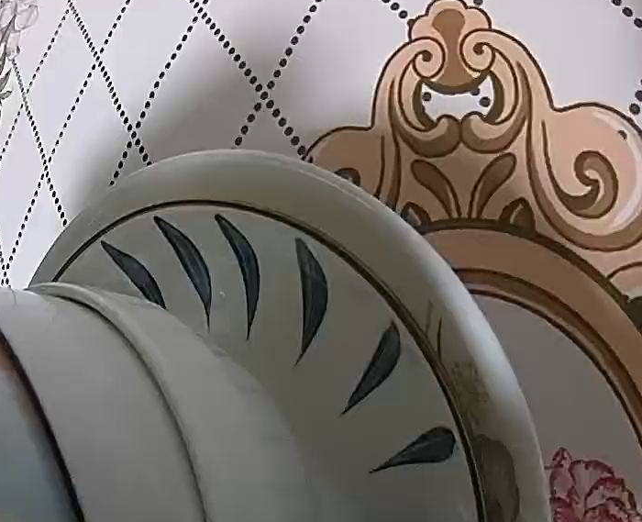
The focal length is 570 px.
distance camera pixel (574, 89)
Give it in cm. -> 14.7 cm
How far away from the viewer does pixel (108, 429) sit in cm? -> 7.3 cm
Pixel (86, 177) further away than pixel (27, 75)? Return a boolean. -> False
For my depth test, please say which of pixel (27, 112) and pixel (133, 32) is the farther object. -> Pixel (27, 112)
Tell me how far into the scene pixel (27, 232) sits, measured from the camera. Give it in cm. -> 26.7 cm
